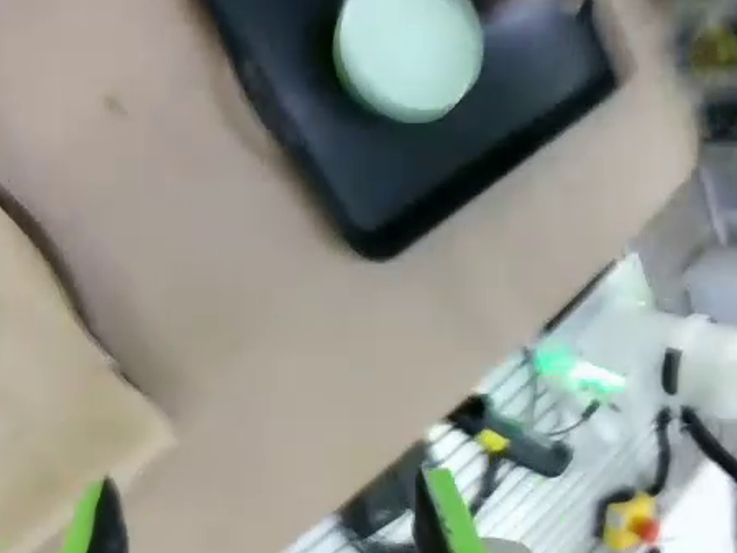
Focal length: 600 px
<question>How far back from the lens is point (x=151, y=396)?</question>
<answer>about 39.7 cm</answer>
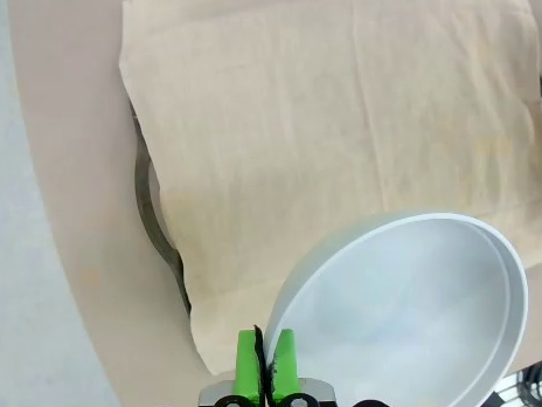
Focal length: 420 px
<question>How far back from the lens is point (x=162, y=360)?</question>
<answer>about 40.6 cm</answer>
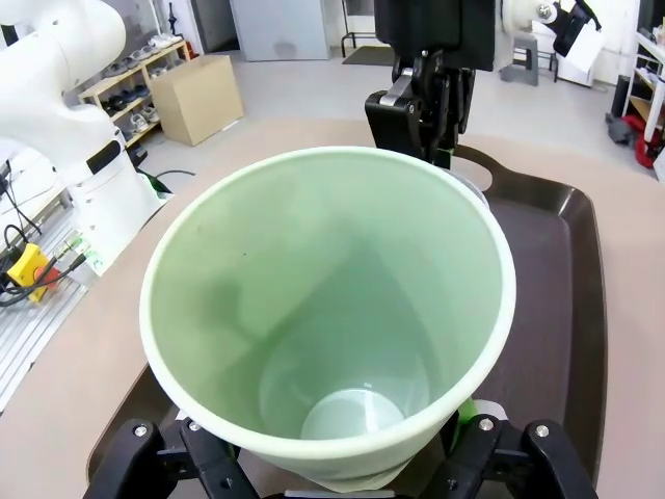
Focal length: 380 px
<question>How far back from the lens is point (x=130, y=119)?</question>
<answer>about 240.1 cm</answer>
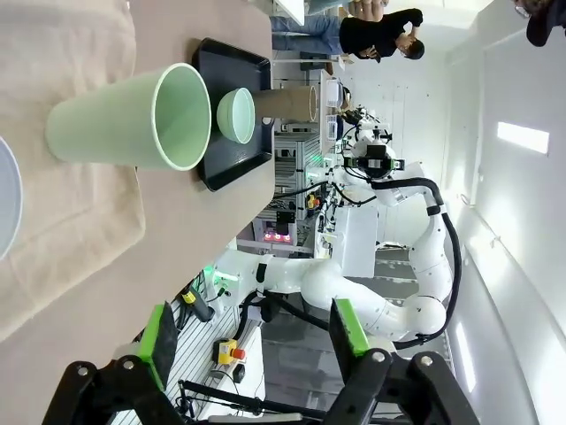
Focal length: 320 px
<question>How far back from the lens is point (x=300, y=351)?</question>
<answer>about 376.4 cm</answer>
